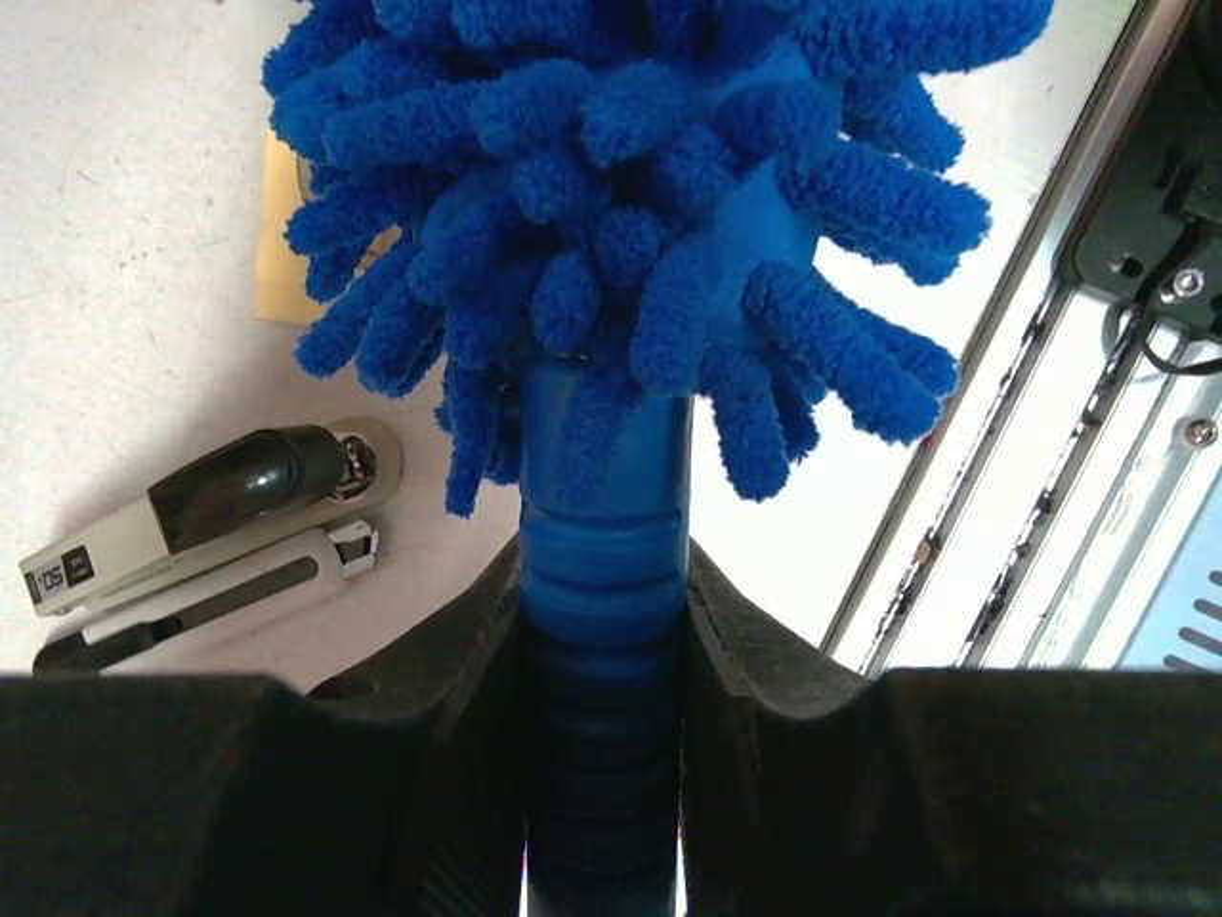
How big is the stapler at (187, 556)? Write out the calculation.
Physical size ≈ 15.0 cm
Edges: (46, 616), (402, 468)
Size in pixels = √((402 − 46)² + (616 − 468)²) = 386 px
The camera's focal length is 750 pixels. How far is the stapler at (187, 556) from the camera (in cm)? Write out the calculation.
Distance from the camera = focal length × physical size / size in pixels = 750 × 15.0 / 386 = 29.1 cm
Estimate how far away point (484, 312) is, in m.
0.090
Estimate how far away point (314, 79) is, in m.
0.095
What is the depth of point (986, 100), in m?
0.266
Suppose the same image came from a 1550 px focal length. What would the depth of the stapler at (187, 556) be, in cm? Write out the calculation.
Distance from the camera = focal length × physical size / size in pixels = 1550 × 15.0 / 386 = 60.2 cm
